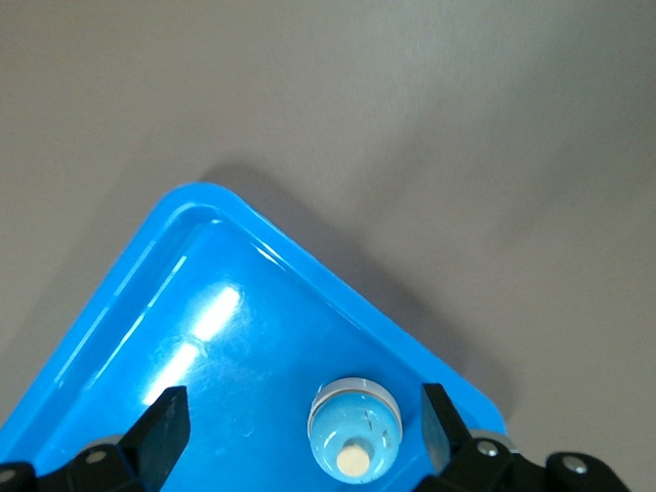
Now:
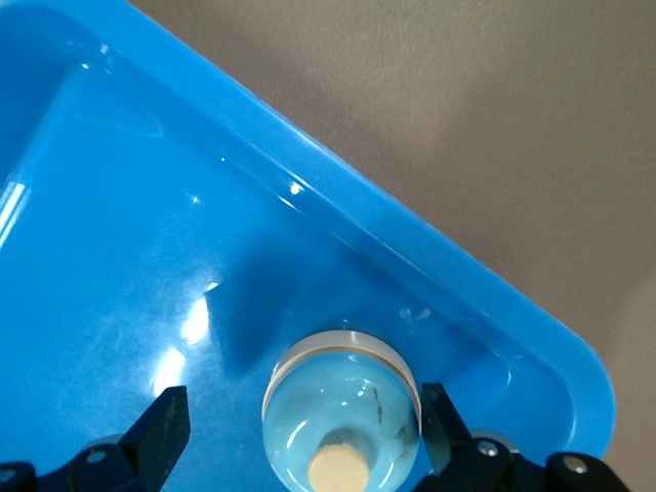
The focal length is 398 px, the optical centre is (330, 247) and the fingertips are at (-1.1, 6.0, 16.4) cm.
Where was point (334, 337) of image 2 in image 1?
[353, 383]
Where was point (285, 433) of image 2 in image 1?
[323, 438]
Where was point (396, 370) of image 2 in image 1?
[387, 404]
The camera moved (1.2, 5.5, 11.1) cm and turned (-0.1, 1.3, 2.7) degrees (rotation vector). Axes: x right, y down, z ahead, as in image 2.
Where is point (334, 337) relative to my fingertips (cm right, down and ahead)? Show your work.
Same point in image 1: (353, 383)
Lens distortion: small
Corrected for the turn = (353, 383) rotated by (0.1, -1.3, -2.7) degrees = (350, 381)
Shift in y = 381 - 337 = 44 px
Pixels from centre = 381 - 247 = 134 px
Depth = (focal length * move down - pixels from centre * move ahead) / shift = (398 * 5.5 - 134 * 11.1) / 44 = (2189 - 1487.4) / 44 = 701.6 / 44 = 15.9 cm
Right of the camera = (x - centre x) * depth / focal length = (334 - 330) * 15.9 / 398 = 0.2 cm
Down from the camera = (y - centre y) * depth / focal length = (337 - 247) * 15.9 / 398 = 3.6 cm
From the fingertips = (right, down, depth) - fingertips = (0.2, 3.6, 15.9) - (-1.1, 6.0, 16.4) = (1.3, -2.4, -0.5) cm
Between the fingers? no
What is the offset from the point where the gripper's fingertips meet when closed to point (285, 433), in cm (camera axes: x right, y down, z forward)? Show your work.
Same point in image 1: (323, 438)
Lens distortion: small
Corrected for the turn = (323, 438) rotated by (0.1, -1.3, -2.7) degrees = (323, 438)
Shift in x = 323 - 285 = 38 px
Pixels from centre = 323 - 330 = -7 px
Depth = (focal length * move right - pixels from centre * move ahead) / shift = (398 * 1.2 - (-7) * 11.1) / 38 = (477.6 - (-77.7)) / 38 = 555.3 / 38 = 14.6 cm
Right of the camera = (x - centre x) * depth / focal length = (285 - 330) * 14.6 / 398 = -1.7 cm
Down from the camera = (y - centre y) * depth / focal length = (433 - 247) * 14.6 / 398 = 6.8 cm
From the fingertips = (right, down, depth) - fingertips = (-1.7, 6.8, 14.6) - (-1.1, 6.0, 16.4) = (-0.6, 0.8, -1.8) cm
Between the fingers? yes
